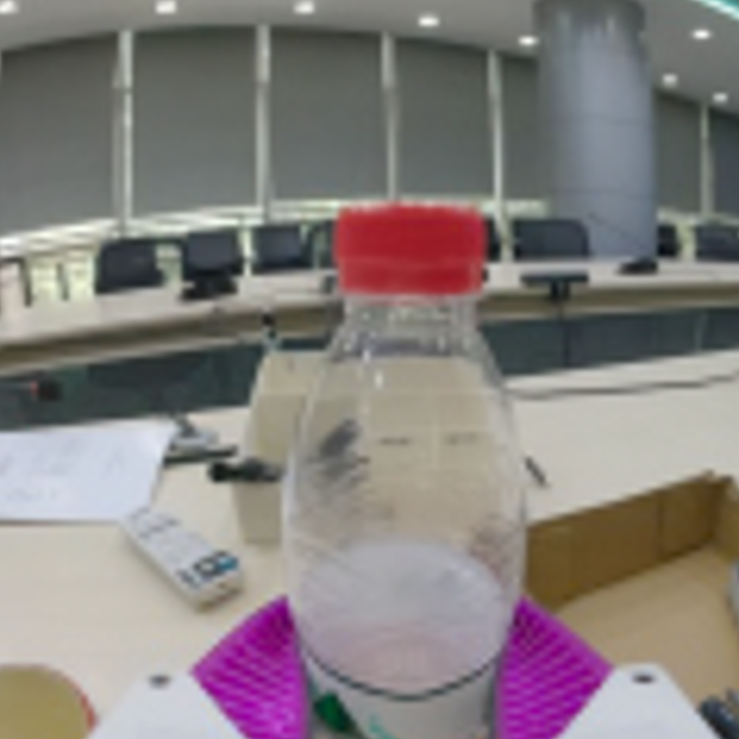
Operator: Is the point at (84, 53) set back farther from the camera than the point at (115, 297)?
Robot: Yes.
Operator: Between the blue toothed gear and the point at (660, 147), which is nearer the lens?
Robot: Not found.
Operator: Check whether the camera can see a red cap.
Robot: Yes.
